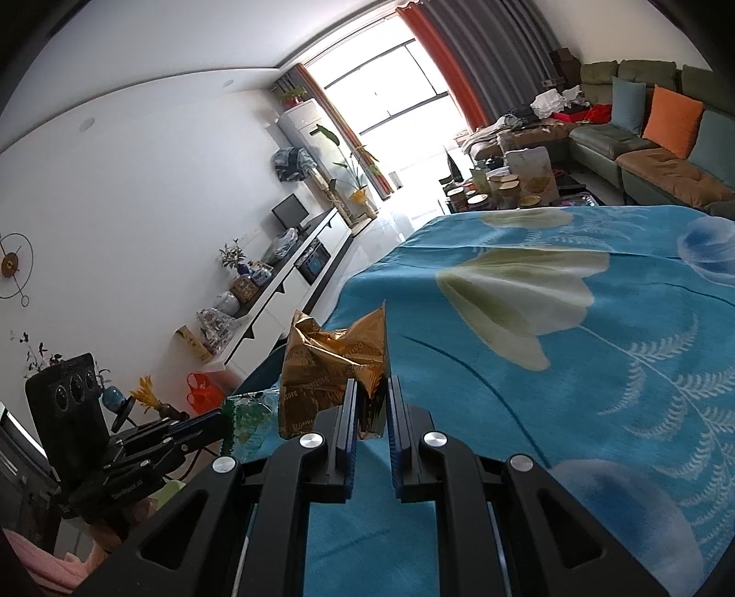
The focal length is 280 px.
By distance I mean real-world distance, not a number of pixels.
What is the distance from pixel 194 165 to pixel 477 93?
3063mm

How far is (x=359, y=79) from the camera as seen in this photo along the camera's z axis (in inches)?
108.12

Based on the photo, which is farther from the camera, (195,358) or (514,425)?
(195,358)

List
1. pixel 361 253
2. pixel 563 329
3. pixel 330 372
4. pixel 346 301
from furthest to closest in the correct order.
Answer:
pixel 361 253
pixel 346 301
pixel 563 329
pixel 330 372

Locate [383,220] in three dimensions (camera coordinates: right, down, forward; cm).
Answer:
(14.2, -107.3, 298.8)

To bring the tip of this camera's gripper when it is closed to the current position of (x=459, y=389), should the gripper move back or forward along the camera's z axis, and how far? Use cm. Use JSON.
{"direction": "forward", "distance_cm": 5.2}

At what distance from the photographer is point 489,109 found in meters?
2.401

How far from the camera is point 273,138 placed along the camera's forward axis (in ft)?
8.913

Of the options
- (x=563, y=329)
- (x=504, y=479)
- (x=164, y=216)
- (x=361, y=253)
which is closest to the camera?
(x=504, y=479)

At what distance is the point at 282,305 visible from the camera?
1986 mm

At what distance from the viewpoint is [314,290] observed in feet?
7.586

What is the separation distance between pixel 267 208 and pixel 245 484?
284.9 cm

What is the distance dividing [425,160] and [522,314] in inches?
156.40

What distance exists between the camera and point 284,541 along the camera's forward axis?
0.041m

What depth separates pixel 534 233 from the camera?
0.253 m

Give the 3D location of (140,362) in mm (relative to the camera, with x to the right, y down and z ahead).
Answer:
(-1424, 276, 1301)

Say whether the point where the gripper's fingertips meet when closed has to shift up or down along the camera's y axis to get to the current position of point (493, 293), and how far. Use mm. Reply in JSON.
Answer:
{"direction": "up", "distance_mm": 56}

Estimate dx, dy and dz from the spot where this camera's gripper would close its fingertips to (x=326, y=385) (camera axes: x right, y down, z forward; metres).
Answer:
(-0.022, -0.005, 0.001)

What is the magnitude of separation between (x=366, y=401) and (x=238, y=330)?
1.818 m

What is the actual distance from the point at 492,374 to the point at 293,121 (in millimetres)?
3574

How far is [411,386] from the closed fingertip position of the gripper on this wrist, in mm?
83

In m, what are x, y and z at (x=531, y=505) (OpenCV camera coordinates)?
(0.038, 0.044, 0.047)

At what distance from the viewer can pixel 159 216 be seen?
1.543 metres

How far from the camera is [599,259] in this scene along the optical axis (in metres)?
0.181

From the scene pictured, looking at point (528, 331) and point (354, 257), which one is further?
point (354, 257)

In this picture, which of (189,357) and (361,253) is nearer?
(189,357)

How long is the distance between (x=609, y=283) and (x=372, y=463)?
0.222 metres
